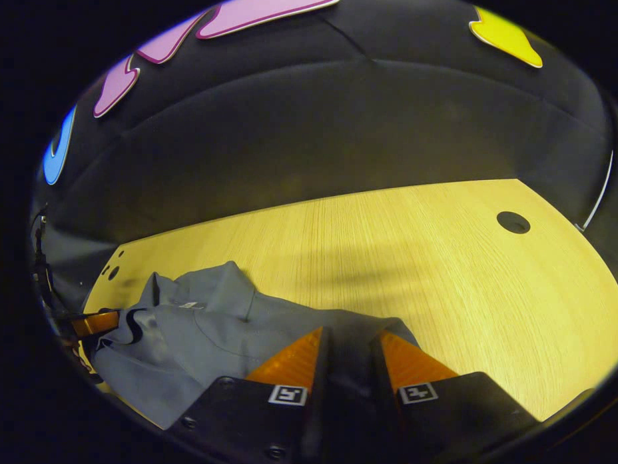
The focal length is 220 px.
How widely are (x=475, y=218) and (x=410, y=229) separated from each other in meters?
0.099

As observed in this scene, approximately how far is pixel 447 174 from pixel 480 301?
0.243 m

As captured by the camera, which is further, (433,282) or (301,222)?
(301,222)

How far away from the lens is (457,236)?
0.677 ft

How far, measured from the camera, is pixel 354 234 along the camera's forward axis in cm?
25.5

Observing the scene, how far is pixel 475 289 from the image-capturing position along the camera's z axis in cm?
14.8

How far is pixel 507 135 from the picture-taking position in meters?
0.189

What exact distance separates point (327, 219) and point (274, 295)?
137 millimetres

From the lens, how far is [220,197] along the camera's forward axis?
32.9cm

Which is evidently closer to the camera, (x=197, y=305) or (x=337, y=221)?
(x=197, y=305)

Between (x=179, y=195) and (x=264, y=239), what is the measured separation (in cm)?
18.6

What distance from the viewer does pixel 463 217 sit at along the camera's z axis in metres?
0.227

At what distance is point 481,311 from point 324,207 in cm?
25.7

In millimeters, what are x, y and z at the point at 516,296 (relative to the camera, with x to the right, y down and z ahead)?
(192, 69, 120)

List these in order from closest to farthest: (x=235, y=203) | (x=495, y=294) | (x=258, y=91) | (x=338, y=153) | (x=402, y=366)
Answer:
(x=402, y=366) → (x=495, y=294) → (x=258, y=91) → (x=338, y=153) → (x=235, y=203)

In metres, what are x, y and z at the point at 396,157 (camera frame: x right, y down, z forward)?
(0.118, -0.120, 0.265)

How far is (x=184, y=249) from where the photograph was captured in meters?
0.332

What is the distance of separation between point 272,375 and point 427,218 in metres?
0.259

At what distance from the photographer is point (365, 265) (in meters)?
0.214

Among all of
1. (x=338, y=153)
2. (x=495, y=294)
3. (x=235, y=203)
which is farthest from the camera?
(x=235, y=203)

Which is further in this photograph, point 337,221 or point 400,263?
point 337,221

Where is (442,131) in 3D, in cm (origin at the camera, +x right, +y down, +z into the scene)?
(17.1, -15.8, 21.6)

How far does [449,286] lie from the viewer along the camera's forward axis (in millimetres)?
162
